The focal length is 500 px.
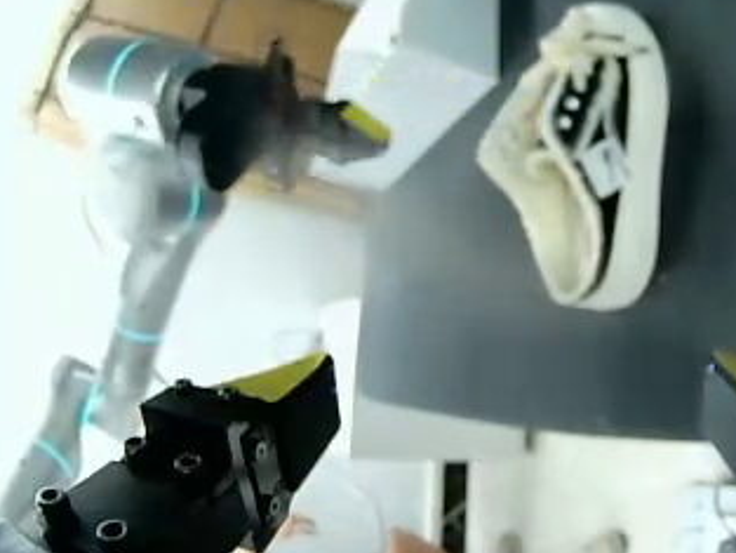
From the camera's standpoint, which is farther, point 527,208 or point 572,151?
point 527,208

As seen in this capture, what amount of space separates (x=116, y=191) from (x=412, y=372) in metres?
0.430

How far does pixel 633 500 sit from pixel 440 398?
0.875 meters

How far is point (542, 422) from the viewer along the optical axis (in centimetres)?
40.2

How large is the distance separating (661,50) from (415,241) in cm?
46.1

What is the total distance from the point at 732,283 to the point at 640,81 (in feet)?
0.548

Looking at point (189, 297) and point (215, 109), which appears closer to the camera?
point (215, 109)

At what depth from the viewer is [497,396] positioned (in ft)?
1.555

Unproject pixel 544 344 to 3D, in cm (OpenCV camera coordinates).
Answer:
(14.9, 6.2, 41.3)

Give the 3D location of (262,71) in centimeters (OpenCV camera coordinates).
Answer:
(-9.2, -15.5, 37.1)

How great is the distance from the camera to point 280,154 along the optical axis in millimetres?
400

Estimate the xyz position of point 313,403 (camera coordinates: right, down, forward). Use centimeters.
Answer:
(-1.3, 2.8, 10.9)

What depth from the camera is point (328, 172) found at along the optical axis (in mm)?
846

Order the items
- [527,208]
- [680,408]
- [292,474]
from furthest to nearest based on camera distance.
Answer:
[527,208] > [680,408] > [292,474]

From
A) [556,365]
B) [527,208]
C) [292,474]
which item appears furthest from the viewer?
[556,365]

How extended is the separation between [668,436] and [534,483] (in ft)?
4.482

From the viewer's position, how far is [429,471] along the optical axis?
1.872m

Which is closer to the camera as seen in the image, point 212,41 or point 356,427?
point 356,427

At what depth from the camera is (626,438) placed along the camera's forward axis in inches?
12.31

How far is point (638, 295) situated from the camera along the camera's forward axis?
0.310 meters

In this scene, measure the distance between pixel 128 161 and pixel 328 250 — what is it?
1.333 meters

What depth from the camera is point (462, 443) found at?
57.47 inches

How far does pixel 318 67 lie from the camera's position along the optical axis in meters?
1.677
